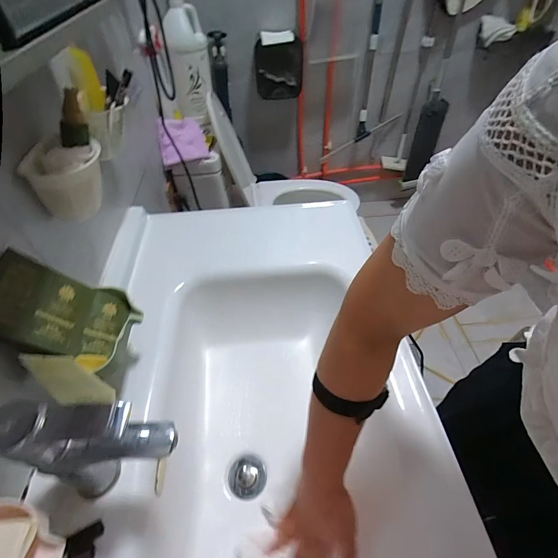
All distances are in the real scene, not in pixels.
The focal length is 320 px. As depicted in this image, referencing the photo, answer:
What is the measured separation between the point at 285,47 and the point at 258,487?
57.00 inches

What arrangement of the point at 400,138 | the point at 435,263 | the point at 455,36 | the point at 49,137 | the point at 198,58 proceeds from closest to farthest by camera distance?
the point at 435,263 → the point at 49,137 → the point at 198,58 → the point at 455,36 → the point at 400,138

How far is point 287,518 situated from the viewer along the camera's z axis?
17.36 inches

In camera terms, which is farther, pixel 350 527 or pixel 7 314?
pixel 350 527

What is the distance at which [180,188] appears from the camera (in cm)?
101.7

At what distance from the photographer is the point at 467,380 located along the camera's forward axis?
1.660 feet

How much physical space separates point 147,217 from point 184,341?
1.006 feet

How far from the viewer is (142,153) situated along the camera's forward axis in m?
0.886

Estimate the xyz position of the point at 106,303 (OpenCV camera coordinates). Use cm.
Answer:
(-23.1, 3.3, 42.5)

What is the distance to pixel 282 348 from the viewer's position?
636 mm

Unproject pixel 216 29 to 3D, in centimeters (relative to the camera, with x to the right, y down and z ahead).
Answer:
(-24.8, -99.3, 126.4)

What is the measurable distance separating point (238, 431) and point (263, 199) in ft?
3.644

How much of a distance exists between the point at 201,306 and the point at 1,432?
0.383 metres

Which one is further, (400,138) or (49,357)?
(400,138)

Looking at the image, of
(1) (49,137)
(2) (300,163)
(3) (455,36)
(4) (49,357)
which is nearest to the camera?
(4) (49,357)

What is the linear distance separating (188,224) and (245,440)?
469mm

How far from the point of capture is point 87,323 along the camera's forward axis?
39.9 cm

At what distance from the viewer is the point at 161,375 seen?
1.865 feet

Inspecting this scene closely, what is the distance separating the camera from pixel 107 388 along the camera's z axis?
0.395 meters

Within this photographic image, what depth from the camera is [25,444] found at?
0.251m

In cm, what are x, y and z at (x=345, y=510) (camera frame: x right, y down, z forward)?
(7.8, 27.3, 37.5)

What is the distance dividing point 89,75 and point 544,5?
172.2 cm

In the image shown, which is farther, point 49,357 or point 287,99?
point 287,99
